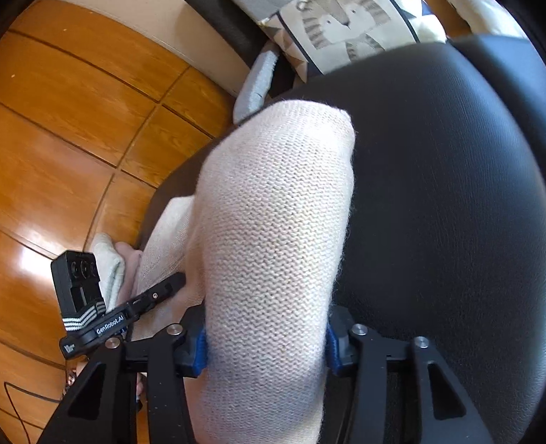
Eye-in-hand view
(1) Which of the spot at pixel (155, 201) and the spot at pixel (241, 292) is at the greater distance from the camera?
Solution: The spot at pixel (155, 201).
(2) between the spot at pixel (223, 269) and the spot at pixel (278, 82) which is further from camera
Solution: The spot at pixel (278, 82).
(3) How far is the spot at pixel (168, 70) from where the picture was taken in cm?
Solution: Roughly 85.1 cm.
